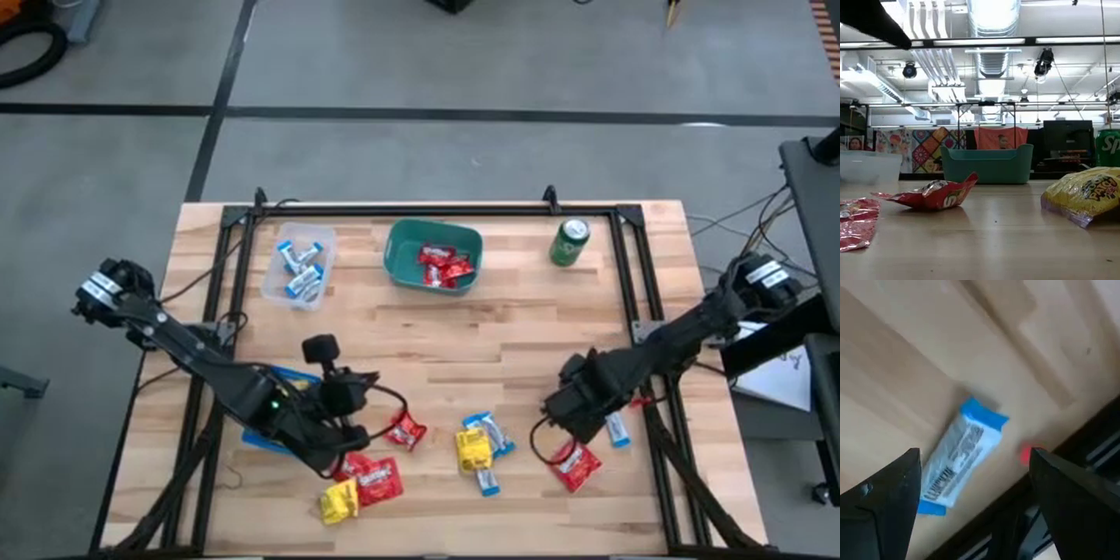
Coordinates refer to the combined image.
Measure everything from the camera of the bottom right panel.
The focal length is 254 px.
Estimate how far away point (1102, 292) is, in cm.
13.6
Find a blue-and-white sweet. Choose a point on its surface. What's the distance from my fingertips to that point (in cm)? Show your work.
Where the fingertips would meet: pixel (983, 461), depth ≈ 10.9 cm
Blue-and-white sweet: pixel (956, 458), depth ≈ 15.8 cm
Ahead = object depth - fingertip depth = 15.8 - 10.9 = 4.9 cm
Right of the fingertips ≈ -1.2 cm
Down from the fingertips ≈ 0.6 cm
Straight-line distance = √(ahead² + right² + down²) = √(4.9² + (-1.2)² + 0.6²) = 5.1 cm
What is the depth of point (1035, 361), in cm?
15.0
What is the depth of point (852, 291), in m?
0.111
